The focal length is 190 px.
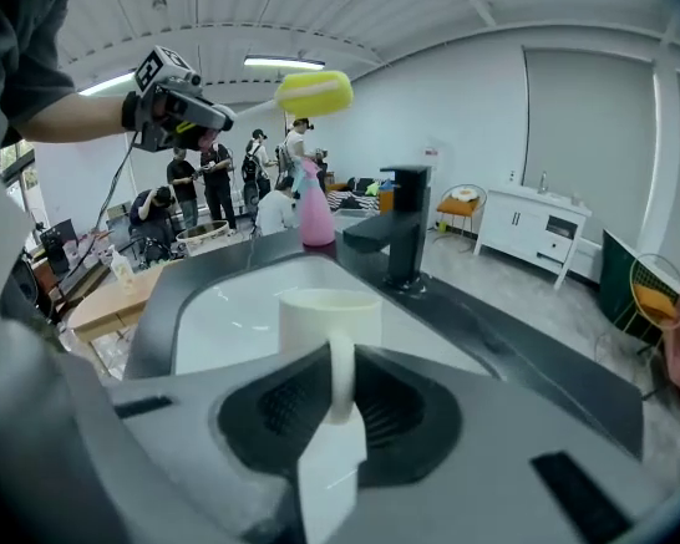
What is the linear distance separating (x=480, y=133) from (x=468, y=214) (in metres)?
1.11

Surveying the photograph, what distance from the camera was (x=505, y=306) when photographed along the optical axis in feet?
3.83

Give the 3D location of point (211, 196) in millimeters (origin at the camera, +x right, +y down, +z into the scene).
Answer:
(-2020, -1144, 2464)

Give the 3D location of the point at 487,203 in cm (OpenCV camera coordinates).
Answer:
(150.5, -67.7, 152.0)

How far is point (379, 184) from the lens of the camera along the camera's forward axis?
317.4 centimetres

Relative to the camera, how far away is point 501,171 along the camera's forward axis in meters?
1.58

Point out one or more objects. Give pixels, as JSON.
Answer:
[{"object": "cup", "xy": [329, 323]}]

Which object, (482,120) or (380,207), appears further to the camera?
(380,207)

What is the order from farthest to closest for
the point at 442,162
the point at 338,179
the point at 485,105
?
the point at 338,179 → the point at 442,162 → the point at 485,105

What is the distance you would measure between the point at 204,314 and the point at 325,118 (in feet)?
16.28

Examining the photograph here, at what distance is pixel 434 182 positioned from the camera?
2.21 meters

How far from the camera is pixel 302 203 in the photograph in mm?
404

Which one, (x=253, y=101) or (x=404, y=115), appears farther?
(x=253, y=101)

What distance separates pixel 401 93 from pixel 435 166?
1.36m

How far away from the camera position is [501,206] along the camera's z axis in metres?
1.41

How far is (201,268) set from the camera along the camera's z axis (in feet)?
1.27

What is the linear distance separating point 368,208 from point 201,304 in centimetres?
278.7

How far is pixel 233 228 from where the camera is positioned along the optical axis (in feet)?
9.31
